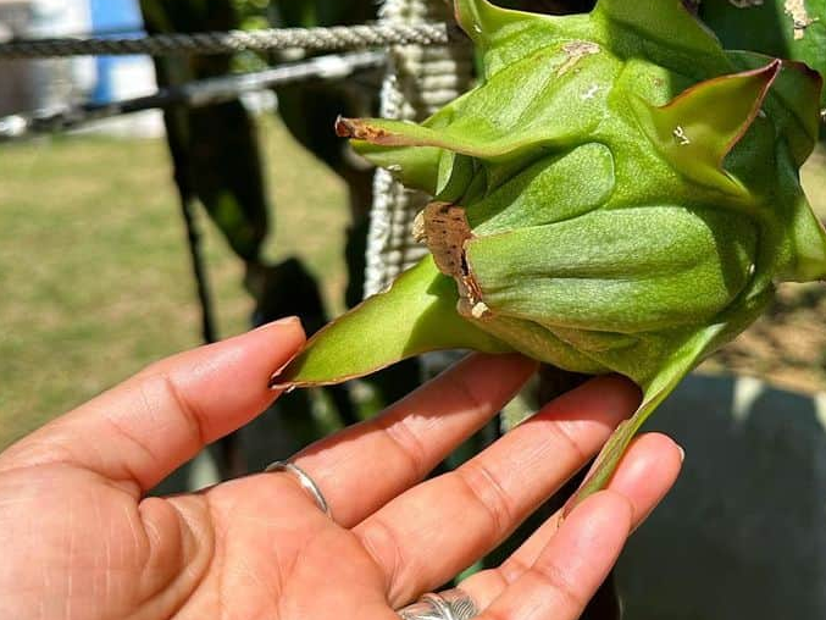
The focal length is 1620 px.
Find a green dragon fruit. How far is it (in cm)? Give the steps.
Position in the image: (598, 197)
Endpoints: (276, 381), (819, 101)
Size in the image = √((819 − 276)² + (381 − 101)²) = 611 px
Physical size ≈ 13.2 cm
Depth = focal length × physical size ÷ size in the image = 1620 × 13.2 ÷ 611 = 35.0 cm
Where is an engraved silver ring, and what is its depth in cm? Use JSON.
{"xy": [437, 618], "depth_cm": 40.4}
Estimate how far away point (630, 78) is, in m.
0.35
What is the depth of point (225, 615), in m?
0.39
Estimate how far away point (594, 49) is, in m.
0.36
